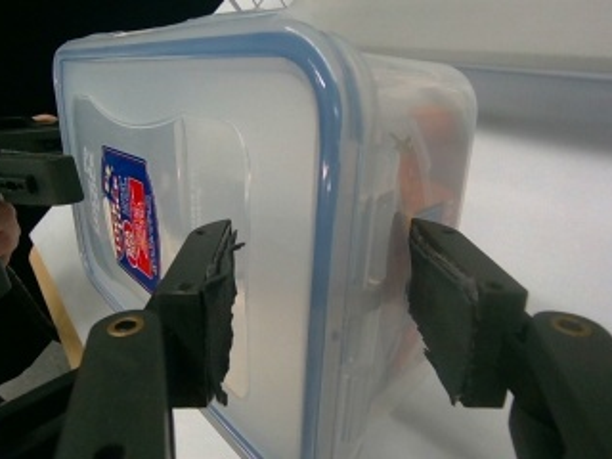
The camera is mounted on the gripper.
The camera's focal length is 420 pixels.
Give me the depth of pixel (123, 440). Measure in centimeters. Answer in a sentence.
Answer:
The z-distance from the camera to pixel (123, 440) is 4.4cm.
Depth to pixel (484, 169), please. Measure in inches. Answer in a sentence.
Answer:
The distance between the lens and pixel (484, 169) is 8.3in.
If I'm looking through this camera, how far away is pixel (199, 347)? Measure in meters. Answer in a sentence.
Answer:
Pixel (199, 347) sits 0.071m from the camera.
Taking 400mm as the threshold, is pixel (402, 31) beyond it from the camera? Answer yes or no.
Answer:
no
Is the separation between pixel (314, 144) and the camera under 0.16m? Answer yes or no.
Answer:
yes
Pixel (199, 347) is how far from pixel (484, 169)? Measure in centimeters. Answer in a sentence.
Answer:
Between pixel (484, 169) and pixel (199, 347), the distance is 18.3cm.
